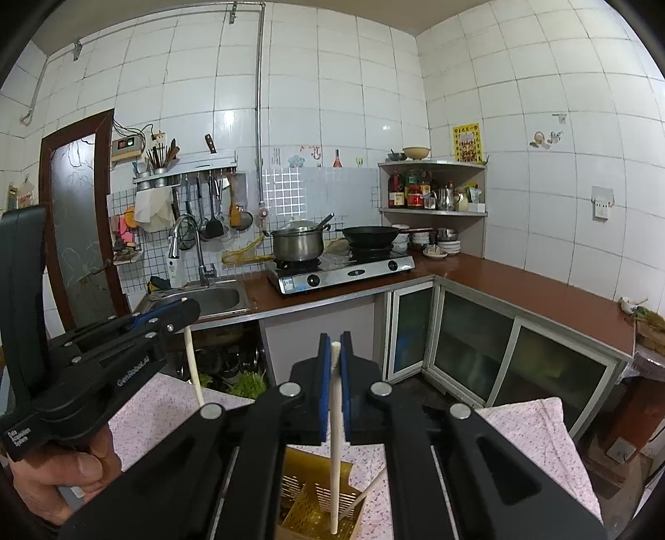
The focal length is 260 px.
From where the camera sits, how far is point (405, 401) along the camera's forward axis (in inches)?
2.81

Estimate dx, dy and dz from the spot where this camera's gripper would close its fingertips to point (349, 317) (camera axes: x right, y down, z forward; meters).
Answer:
(0.078, 0.176, 1.090)

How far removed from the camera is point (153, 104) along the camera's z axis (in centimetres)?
96.3

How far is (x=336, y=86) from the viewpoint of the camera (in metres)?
1.394

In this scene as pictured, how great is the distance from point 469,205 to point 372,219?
0.686m

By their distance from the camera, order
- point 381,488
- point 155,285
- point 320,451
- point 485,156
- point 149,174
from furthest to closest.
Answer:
point 485,156 → point 155,285 → point 149,174 → point 320,451 → point 381,488

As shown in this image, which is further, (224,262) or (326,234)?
(326,234)

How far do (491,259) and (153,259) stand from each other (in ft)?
7.074

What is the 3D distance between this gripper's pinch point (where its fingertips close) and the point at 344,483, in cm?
20.9

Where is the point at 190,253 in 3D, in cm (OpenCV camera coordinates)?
(-81.5, -11.3, 129.8)

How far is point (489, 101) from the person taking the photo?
3.919ft

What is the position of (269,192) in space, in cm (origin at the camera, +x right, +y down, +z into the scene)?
(-37.2, -47.3, 141.2)

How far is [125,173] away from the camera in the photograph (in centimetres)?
100.7

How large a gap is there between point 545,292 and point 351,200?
1.307 m

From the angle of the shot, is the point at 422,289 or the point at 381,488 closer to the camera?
the point at 381,488

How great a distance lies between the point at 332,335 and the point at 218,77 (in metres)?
1.631

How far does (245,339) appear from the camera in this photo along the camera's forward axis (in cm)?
110.2

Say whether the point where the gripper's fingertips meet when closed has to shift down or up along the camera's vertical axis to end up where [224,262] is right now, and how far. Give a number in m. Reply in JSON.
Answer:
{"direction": "up", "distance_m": 0.096}

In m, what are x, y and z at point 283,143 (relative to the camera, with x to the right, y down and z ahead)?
(-0.297, -0.776, 1.374)

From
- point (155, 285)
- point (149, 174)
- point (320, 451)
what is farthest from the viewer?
point (155, 285)

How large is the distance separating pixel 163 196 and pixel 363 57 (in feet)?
5.480

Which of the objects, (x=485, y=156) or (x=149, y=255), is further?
(x=485, y=156)

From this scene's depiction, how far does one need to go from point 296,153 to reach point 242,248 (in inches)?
25.66

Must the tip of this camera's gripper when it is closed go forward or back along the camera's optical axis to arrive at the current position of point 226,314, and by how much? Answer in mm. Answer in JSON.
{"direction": "forward", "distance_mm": 797}

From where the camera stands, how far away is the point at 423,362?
1.482m

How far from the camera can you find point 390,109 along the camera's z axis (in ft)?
5.247

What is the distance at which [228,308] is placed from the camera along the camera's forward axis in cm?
103.5
